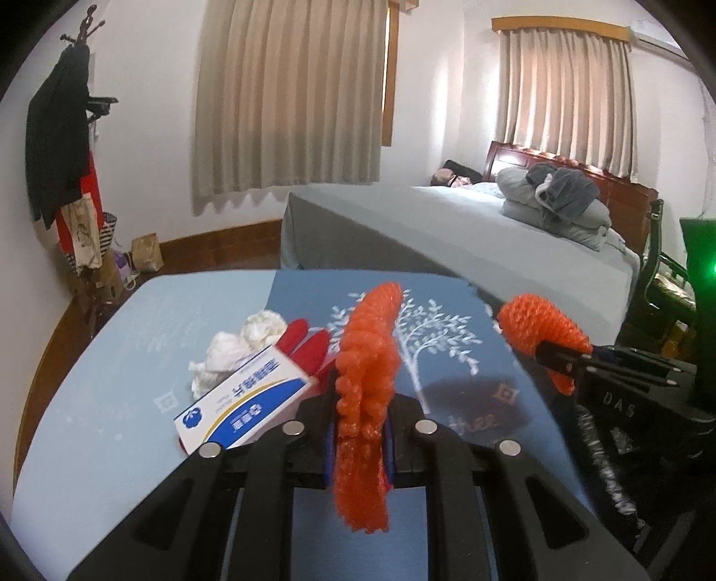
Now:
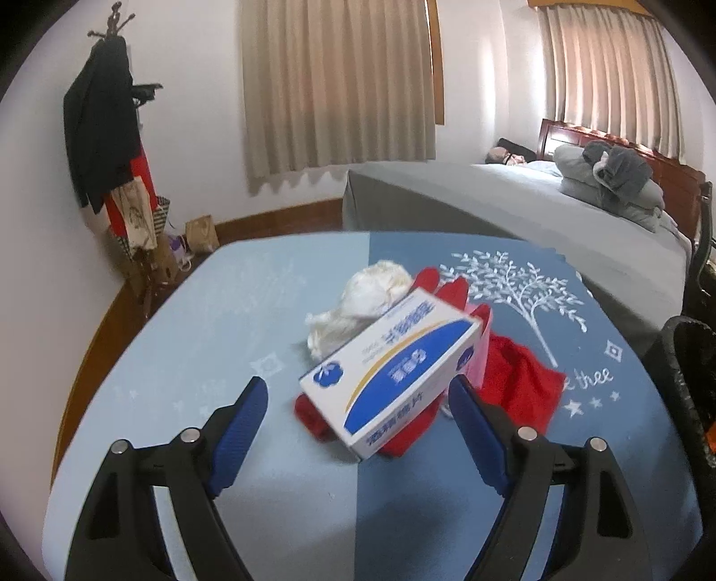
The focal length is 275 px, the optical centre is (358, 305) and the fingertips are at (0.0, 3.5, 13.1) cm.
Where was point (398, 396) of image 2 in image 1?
[235, 441]
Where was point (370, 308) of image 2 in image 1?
[227, 364]
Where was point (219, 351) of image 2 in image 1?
[132, 385]
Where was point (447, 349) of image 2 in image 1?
[278, 406]
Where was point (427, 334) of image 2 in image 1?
[265, 390]
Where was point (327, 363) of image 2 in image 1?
[193, 408]
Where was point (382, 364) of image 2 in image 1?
[227, 414]
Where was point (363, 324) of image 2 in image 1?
[223, 377]
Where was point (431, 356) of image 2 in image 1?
[264, 411]
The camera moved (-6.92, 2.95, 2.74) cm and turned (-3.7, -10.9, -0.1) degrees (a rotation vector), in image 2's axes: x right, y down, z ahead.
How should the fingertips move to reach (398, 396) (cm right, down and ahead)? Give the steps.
Same point in image 1: (235, 441)
Lens distortion: too large to triangulate
Estimated depth ≈ 13.4 cm
Right of the camera ≈ 2.0 cm
Down from the camera ≈ 4.7 cm
Offset = (right, down, depth) − fingertips = (2.0, 4.7, 13.4) − (0.0, 3.5, 13.1) = (2.0, 1.2, 0.3) cm
Is that point where the fingertips would close? maybe
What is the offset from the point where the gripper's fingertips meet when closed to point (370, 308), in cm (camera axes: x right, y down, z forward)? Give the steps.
Same point in image 1: (227, 364)
Lens distortion: too large to triangulate
Estimated depth ≈ 17.2 cm
Right of the camera = (x − centre x) × depth ÷ focal length = (370 − 358) × 17.2 ÷ 275 = 0.8 cm
Down from the camera = (y − centre y) × depth ÷ focal length = (308 − 305) × 17.2 ÷ 275 = 0.2 cm
Offset = (right, down, depth) − fingertips = (0.8, 0.2, 17.2) − (0.0, 3.5, 13.1) = (0.8, -3.3, 4.1) cm
Is that point where the fingertips would close? no
